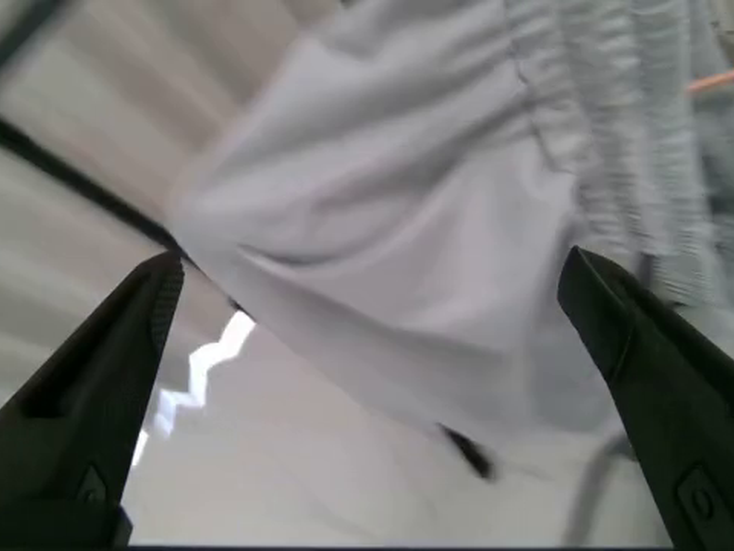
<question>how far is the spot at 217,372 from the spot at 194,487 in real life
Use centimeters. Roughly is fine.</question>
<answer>36 centimeters</answer>
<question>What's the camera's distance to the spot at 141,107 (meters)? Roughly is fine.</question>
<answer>1.05 meters</answer>
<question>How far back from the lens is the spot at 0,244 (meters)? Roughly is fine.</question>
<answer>1.02 meters</answer>
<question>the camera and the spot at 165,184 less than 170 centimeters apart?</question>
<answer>yes</answer>
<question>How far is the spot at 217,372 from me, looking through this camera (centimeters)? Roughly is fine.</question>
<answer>162 centimeters</answer>
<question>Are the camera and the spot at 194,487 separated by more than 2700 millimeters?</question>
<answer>no</answer>
